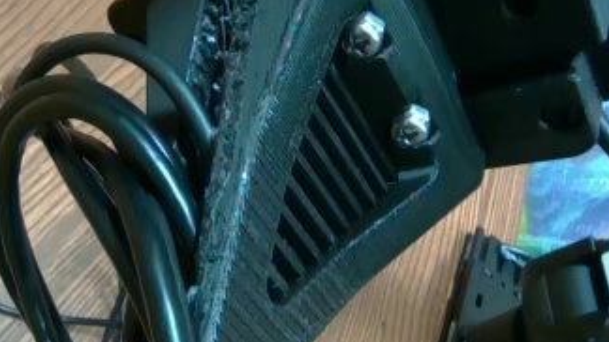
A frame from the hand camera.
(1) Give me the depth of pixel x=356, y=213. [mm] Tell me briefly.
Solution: Pixel x=356, y=213 is at a depth of 113 millimetres.
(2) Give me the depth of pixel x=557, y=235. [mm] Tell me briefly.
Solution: Pixel x=557, y=235 is at a depth of 1137 millimetres.
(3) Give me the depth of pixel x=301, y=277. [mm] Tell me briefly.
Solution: Pixel x=301, y=277 is at a depth of 103 millimetres.
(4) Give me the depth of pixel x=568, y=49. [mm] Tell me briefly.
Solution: Pixel x=568, y=49 is at a depth of 127 millimetres.
